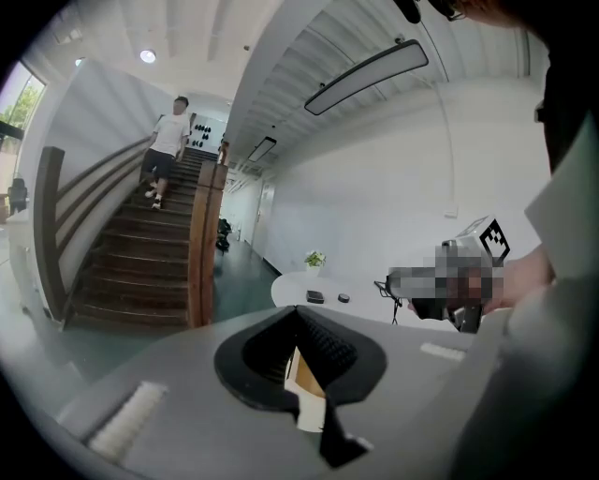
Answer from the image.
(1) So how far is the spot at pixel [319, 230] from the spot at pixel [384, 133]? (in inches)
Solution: around 52.5 inches
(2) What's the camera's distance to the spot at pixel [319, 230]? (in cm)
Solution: around 181.3 centimetres
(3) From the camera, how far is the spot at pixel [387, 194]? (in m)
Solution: around 1.111 metres
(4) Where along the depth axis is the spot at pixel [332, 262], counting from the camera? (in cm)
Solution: around 158.0 centimetres
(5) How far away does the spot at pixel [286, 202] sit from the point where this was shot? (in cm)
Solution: around 261.2 centimetres
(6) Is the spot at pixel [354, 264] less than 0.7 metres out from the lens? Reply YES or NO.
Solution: NO
